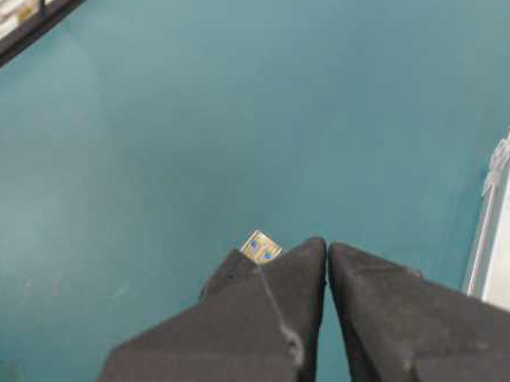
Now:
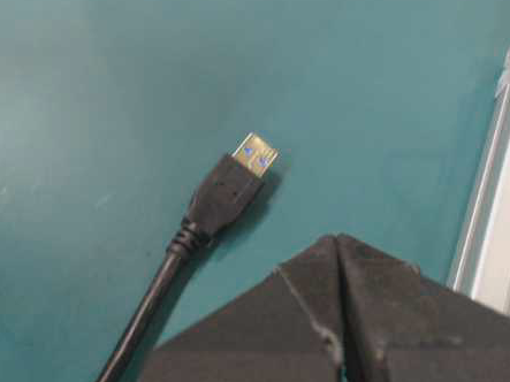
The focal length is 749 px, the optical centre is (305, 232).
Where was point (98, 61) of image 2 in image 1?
[116, 165]
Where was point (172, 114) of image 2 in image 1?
[183, 213]
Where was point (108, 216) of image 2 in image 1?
[124, 307]
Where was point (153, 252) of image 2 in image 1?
hidden
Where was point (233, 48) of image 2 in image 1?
[239, 153]
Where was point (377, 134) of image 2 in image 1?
[373, 230]
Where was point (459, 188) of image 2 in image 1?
[451, 280]
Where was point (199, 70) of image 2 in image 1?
[209, 173]
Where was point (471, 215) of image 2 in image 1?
hidden
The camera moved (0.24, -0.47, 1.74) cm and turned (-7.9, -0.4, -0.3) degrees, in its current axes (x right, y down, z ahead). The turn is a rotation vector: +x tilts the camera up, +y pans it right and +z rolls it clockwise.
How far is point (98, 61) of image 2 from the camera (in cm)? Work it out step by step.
Same point in image 1: (116, 165)
Lens distortion: small
Without the rotation = (116, 165) rotated by (7.9, 0.4, 0.3) degrees = (118, 58)
Parallax in x = 118 - 98 = 20 px
Pixels from centre = 118 - 305 = -187 px
Depth = (focal length × move right - pixels from centre × move ahead) / parallax = (749 × 0.24 - (-187) × 1.74) / 20 = (179.76 - (-325.38)) / 20 = 505.14 / 20 = 25.3 cm
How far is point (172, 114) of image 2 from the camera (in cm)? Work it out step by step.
Same point in image 1: (183, 213)
Lens distortion: small
Without the rotation = (183, 213) rotated by (7.9, 0.4, 0.3) degrees = (187, 108)
Parallax in x = 187 - 172 = 15 px
Pixels from centre = 187 - 305 = -118 px
Depth = (focal length × move right - pixels from centre × move ahead) / parallax = (749 × 0.24 - (-118) × 1.74) / 15 = (179.76 - (-205.32)) / 15 = 385.08 / 15 = 25.7 cm
